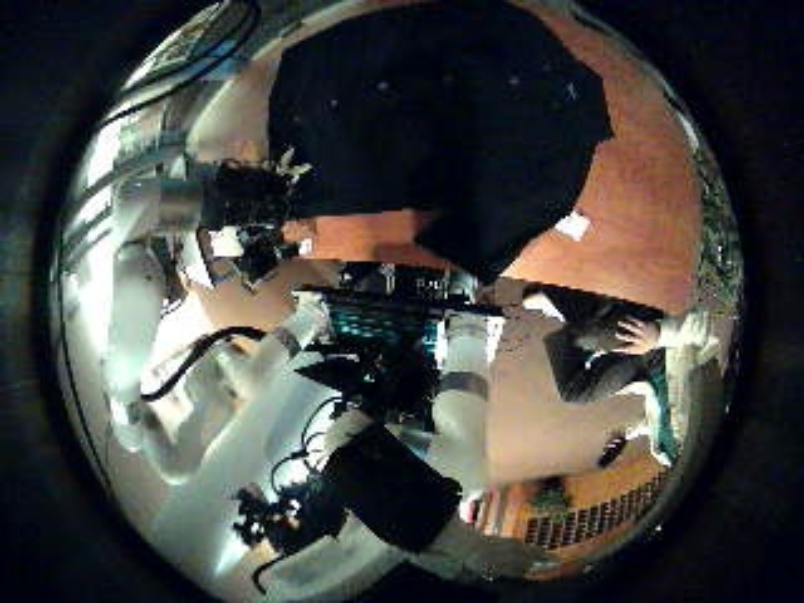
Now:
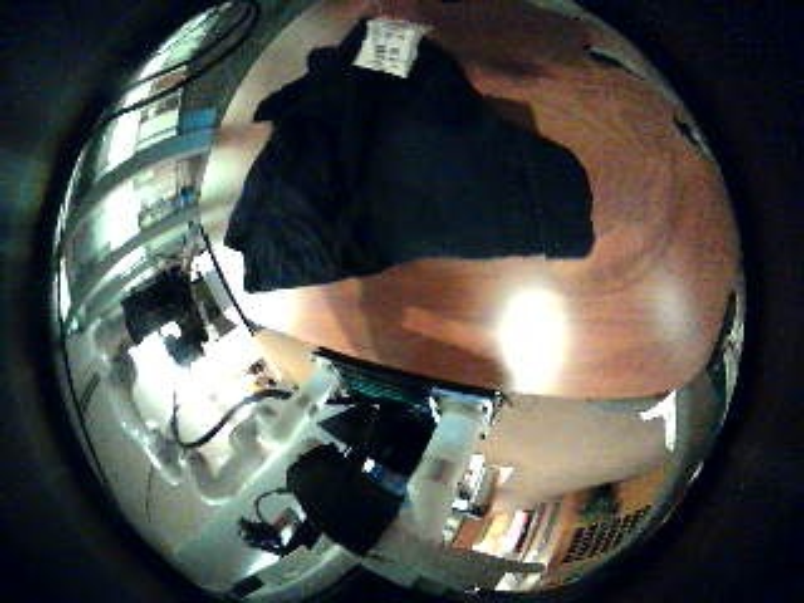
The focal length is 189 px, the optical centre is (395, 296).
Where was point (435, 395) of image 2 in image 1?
[446, 318]
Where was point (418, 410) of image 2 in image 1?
[413, 351]
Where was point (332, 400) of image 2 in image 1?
[312, 347]
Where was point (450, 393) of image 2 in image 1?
[461, 313]
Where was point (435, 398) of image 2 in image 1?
[446, 321]
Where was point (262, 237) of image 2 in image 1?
[313, 122]
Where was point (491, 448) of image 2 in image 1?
hidden
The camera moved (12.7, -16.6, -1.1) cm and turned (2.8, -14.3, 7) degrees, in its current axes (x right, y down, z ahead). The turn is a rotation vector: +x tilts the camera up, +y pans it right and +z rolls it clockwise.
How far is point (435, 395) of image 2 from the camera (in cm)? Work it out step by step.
Same point in image 1: (446, 318)
Lens distortion: too large to triangulate
Estimated depth: about 37.8 cm
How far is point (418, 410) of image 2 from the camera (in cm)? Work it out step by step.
Same point in image 1: (413, 351)
Lens distortion: too large to triangulate
Estimated depth: about 46.3 cm
